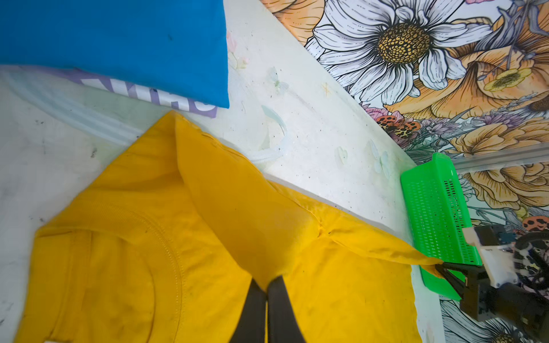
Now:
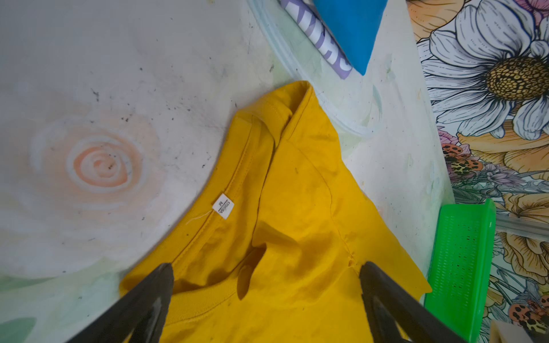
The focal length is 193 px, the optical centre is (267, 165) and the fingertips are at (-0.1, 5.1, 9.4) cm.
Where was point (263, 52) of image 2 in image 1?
[72, 141]
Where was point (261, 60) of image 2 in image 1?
[72, 151]
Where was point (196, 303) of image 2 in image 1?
out of view
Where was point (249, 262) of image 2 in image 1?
out of view
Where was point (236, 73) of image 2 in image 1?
[30, 183]
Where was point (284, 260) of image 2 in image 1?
out of view
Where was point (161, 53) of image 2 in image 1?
out of view
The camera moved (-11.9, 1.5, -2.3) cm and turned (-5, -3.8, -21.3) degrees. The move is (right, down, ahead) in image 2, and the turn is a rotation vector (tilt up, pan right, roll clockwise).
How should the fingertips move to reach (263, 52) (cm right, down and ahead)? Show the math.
In image 1: (72, 141)
Lens distortion: small
Corrected for the turn = (72, 141) rotated by (5, 3.8, 21.3) degrees = (115, 61)
Shift in x = 115 - 263 = -148 px
Pixels from centre = 115 - 267 = -152 px
Depth = (focal length × move right - pixels from centre × move ahead) / shift = (193 × (-11.9) - (-152) × (-2.3)) / (-148) = (-2296.7 - 349.6) / (-148) = -2646.3 / (-148) = 17.9 cm
Right of the camera ≈ -0.4 cm
Down from the camera ≈ -9.8 cm
Offset = (right, down, depth) - fingertips = (-0.4, -9.8, 17.9) - (-0.1, 5.1, 9.4) = (-0.3, -14.9, 8.5) cm
Between the fingers? no
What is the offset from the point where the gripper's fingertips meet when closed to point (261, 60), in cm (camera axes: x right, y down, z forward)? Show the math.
In image 1: (72, 151)
Lens distortion: small
Corrected for the turn = (72, 151) rotated by (5, 3.8, 21.3) degrees = (112, 70)
Shift in x = 112 - 261 = -149 px
Pixels from centre = 112 - 267 = -155 px
Depth = (focal length × move right - pixels from centre × move ahead) / shift = (193 × (-11.9) - (-155) × (-2.3)) / (-149) = (-2296.7 - 356.5) / (-149) = -2653.2 / (-149) = 17.8 cm
Right of the camera ≈ -0.5 cm
Down from the camera ≈ -9.0 cm
Offset = (right, down, depth) - fingertips = (-0.5, -9.0, 17.8) - (-0.1, 5.1, 9.4) = (-0.4, -14.1, 8.4) cm
Between the fingers? no
